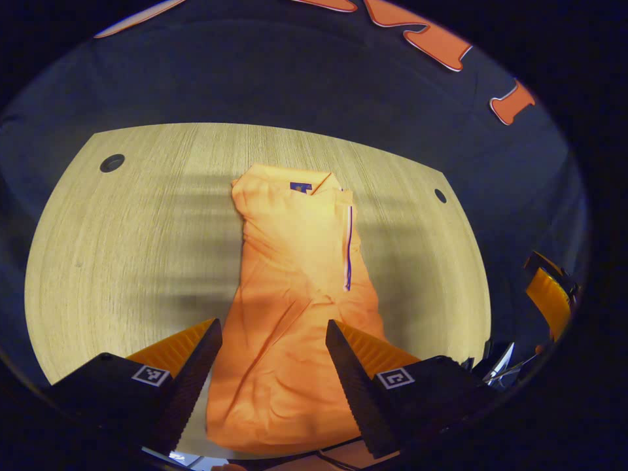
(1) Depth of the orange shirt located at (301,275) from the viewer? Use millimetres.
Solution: 271 mm
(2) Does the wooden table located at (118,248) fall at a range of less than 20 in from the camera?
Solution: yes
